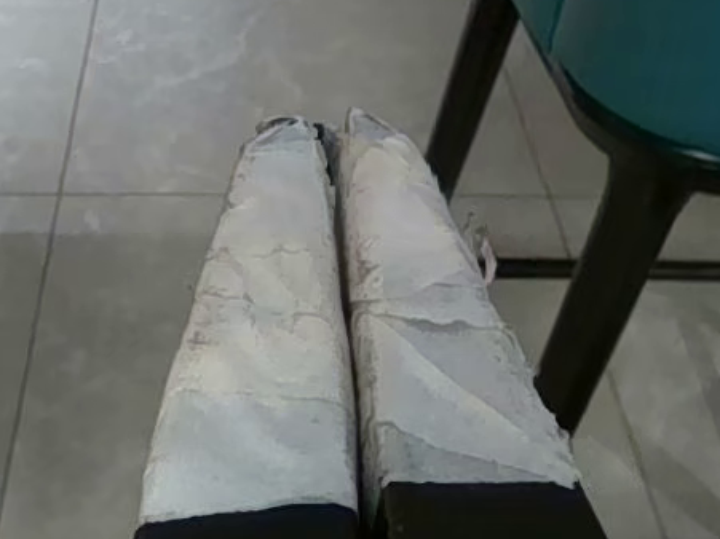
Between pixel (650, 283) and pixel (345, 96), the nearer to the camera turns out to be pixel (650, 283).
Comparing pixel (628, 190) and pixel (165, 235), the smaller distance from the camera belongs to pixel (628, 190).
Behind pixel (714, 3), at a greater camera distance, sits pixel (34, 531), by 475 millimeters.
